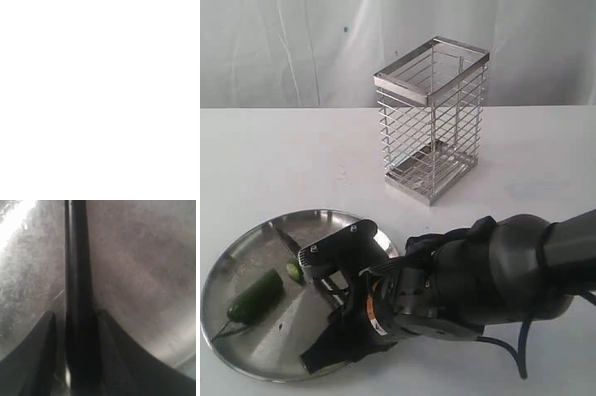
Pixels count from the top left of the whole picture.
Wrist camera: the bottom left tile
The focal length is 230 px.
Query: How far to the side of the end effector does the plate seen at <148, 270> lie (m)? A rough figure will do.
Result: right by 0.04 m
Query: how far forward must the claw go to be level with the knife handle seen at <76, 270>
In m, please. A rough figure will do.
Result: 0.02 m
Query: Where does the knife handle seen at <76, 270> lie vertically with respect to the gripper's line of approach, according to the wrist camera (m)? A rough figure will do.
Result: up by 0.03 m
Query: Camera distance of the plate seen at <148, 270> (m)? A rough figure will do.
Result: 0.12 m
Query: Give the up/down error between the gripper's forward axis and the plate seen at <148, 270>, measured in the wrist camera view. In m, please. A rough figure will do.
Result: up by 0.03 m
